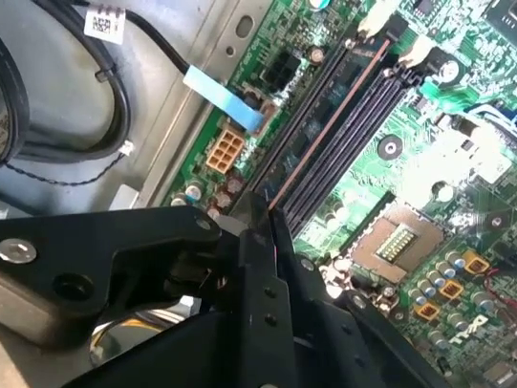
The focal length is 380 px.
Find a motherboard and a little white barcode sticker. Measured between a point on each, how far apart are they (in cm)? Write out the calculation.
Motherboard: pixel (401, 143), depth ≈ 17.8 cm
Little white barcode sticker: pixel (104, 24), depth ≈ 13.8 cm
Difference across the image ≈ 13.1 cm
Depth difference = 17.8 − 13.8 = 4.0 cm
Distance = √(difference across the image² + depth difference²) = √(13.1² + 4.0²) = 13.7 cm
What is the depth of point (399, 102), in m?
0.17
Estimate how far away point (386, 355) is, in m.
0.10
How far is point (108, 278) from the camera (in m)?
0.07
